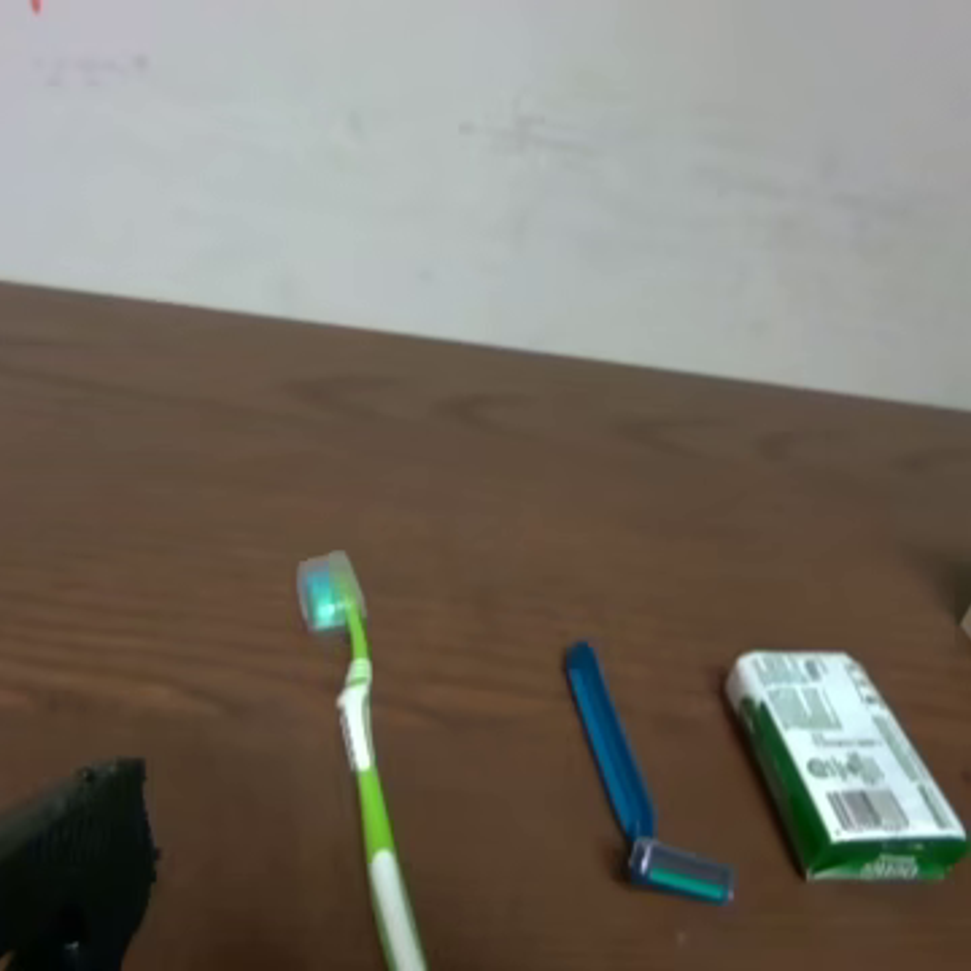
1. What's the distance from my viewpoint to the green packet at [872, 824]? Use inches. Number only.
11.2
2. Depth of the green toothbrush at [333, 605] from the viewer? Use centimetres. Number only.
34.5
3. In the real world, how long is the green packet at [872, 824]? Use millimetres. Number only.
91
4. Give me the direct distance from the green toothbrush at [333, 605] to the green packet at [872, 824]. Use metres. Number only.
0.210
